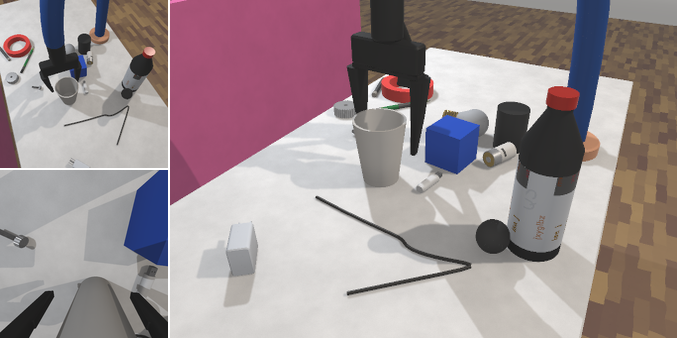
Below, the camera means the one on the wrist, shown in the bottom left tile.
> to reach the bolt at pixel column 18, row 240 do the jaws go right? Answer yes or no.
no
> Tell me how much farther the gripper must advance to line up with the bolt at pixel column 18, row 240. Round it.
2 centimetres
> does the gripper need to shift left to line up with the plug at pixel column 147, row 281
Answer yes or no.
no
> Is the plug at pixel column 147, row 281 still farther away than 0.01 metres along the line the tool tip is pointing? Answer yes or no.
yes
